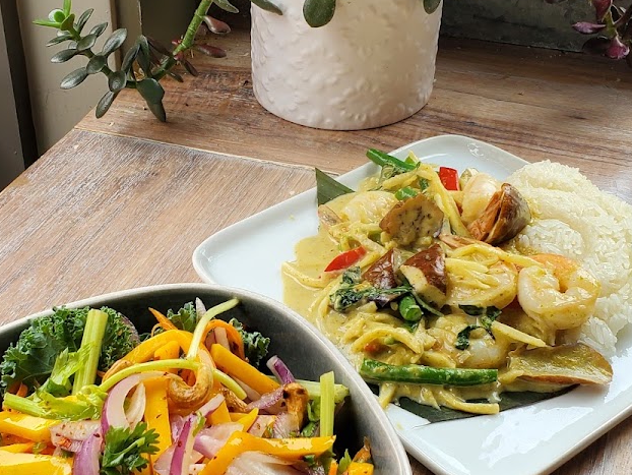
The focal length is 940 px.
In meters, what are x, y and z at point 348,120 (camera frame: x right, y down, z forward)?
(0.04, -0.14, 1.09)

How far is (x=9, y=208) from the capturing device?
95 cm

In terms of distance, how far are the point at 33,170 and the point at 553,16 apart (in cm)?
73

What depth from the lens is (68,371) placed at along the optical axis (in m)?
0.59

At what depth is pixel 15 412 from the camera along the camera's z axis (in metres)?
0.57

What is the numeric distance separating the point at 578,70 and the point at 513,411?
27.0 inches

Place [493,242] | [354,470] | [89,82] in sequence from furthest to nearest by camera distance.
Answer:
[89,82] > [493,242] > [354,470]

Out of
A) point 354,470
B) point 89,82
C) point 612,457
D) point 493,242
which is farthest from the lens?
point 89,82

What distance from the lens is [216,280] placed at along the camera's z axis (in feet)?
2.70

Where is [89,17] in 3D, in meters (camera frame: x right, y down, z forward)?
(-0.29, -0.28, 1.16)

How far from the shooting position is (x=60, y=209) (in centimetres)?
95

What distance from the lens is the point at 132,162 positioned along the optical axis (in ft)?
3.39

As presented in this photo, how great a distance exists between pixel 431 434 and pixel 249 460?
19 cm

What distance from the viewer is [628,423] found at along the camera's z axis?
2.41 feet

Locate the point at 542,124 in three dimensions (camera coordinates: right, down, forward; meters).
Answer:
(0.27, -0.13, 1.14)

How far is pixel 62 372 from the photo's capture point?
1.94 ft

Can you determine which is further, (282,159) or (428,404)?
(282,159)

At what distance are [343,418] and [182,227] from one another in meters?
0.38

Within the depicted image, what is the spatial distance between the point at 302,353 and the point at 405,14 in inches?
21.0

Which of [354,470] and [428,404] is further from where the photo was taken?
[428,404]

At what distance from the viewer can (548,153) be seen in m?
1.08

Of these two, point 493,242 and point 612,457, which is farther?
point 493,242
